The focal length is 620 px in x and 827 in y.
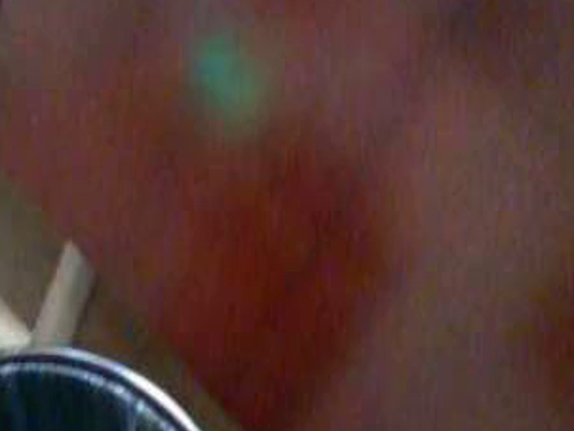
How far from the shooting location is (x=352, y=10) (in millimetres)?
449

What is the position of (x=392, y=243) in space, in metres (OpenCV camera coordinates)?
(0.076, 0.017, 0.477)

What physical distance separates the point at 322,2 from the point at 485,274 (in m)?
0.184

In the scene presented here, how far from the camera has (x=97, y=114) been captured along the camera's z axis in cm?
52.7

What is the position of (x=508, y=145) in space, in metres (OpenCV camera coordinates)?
(0.144, -0.033, 0.439)

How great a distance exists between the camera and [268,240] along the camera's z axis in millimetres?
505

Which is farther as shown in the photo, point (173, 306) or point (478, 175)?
point (173, 306)

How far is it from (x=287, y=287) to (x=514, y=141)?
182 millimetres

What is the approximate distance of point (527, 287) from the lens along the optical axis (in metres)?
0.455

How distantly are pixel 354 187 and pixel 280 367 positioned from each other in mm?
135

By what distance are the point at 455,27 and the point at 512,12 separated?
3.3 centimetres

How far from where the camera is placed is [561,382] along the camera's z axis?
462 millimetres

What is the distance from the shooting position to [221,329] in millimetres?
536

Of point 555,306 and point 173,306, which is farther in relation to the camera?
point 173,306

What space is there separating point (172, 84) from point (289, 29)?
103 mm

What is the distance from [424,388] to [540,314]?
0.303ft

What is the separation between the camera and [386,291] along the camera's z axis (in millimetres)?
486

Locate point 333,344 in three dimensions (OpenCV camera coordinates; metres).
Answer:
(0.037, 0.080, 0.508)

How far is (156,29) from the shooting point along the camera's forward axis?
0.495 meters

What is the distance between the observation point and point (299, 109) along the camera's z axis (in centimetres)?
47.5
